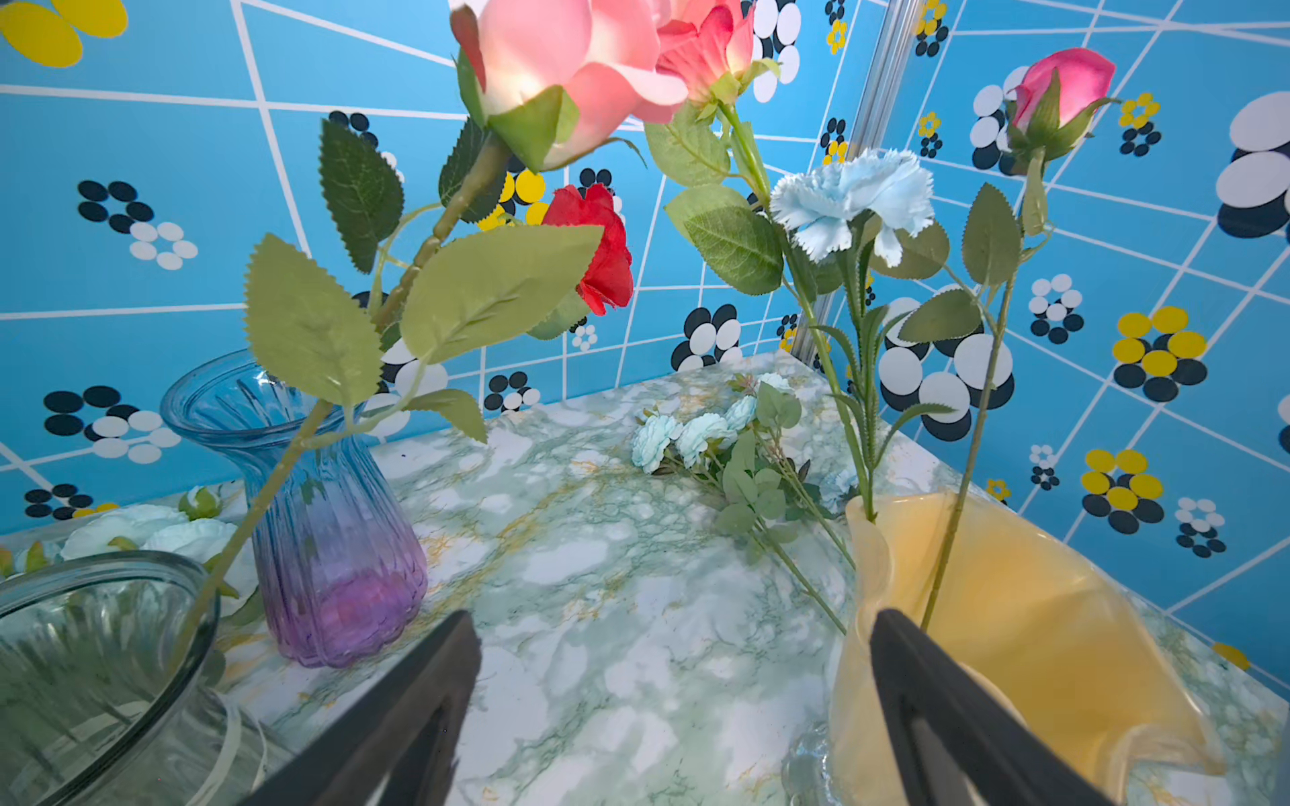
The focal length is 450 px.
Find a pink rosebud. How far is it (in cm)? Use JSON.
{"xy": [584, 46], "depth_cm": 10.8}
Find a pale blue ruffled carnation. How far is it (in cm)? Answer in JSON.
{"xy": [880, 183], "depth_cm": 19.4}
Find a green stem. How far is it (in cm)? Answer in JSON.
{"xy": [956, 516], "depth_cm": 27.2}
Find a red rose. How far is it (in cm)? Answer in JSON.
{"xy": [607, 281], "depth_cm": 28.0}
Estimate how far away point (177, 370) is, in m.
0.415
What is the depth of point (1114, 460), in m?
0.572
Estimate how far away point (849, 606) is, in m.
0.459
